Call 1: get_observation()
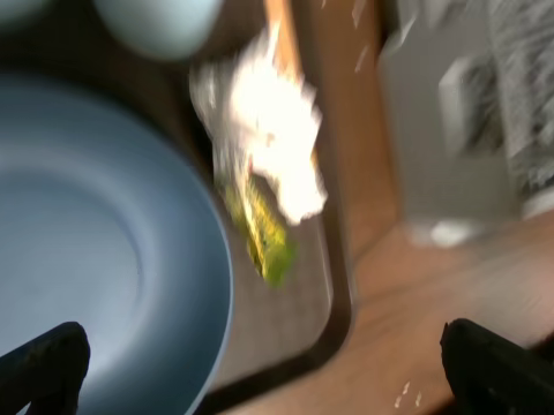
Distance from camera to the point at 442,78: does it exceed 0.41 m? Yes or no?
no

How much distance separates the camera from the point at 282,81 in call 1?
0.233 m

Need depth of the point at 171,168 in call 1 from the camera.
0.195 m

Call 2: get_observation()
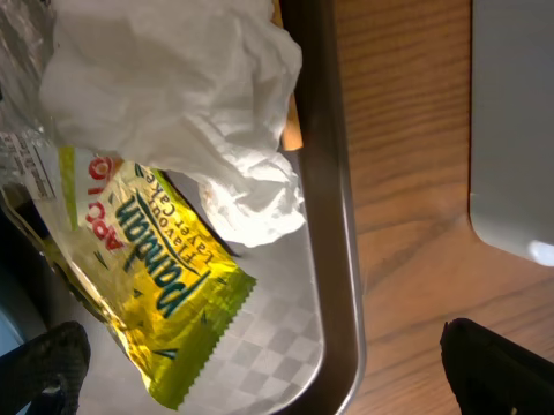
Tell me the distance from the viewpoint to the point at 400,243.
0.183 m

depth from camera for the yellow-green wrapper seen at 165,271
0.120 m

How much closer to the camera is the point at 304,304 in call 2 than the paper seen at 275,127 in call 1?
0.066 m

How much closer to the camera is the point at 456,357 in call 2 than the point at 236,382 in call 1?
0.171 m

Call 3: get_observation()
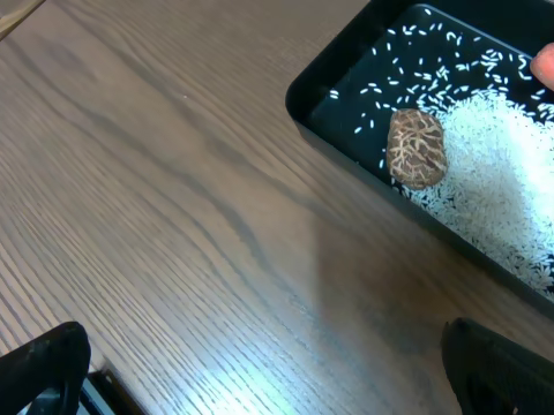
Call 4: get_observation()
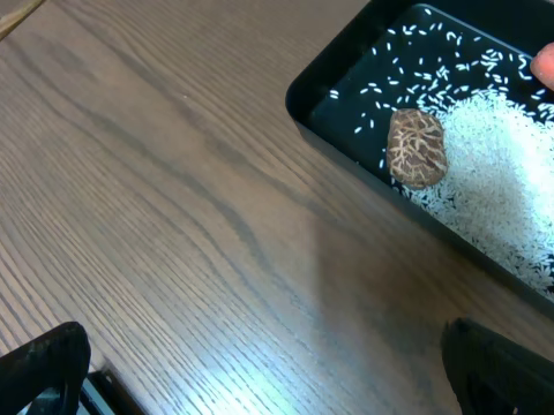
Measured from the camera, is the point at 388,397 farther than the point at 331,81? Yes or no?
no

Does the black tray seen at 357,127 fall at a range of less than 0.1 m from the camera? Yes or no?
no

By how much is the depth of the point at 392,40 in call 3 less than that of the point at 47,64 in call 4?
0.058 m

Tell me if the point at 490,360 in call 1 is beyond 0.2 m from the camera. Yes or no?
no

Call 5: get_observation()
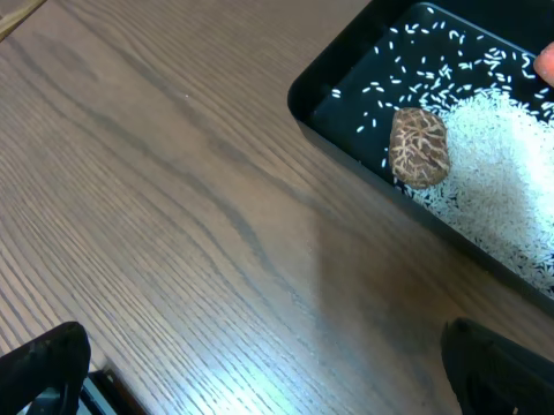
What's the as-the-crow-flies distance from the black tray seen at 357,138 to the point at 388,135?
0.024 m

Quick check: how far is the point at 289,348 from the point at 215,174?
0.150 m

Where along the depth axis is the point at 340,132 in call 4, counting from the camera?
0.306 m

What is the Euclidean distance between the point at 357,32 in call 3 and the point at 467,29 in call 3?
0.098 m

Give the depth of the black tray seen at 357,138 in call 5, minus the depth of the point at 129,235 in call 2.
0.192 m

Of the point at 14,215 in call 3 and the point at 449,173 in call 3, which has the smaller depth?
the point at 449,173 in call 3

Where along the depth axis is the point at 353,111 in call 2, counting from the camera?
0.154 m

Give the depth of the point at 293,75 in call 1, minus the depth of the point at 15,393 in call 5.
0.201 m

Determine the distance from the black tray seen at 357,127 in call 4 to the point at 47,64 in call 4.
0.326 m

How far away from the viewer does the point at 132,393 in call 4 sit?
0.272 m

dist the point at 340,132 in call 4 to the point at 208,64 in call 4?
0.145 m

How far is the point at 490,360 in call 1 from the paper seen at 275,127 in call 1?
0.189 m

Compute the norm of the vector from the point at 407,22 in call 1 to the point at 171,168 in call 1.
0.218 m

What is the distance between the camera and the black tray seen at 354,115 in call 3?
0.308 m

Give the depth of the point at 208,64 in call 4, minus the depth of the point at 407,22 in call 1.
0.063 m

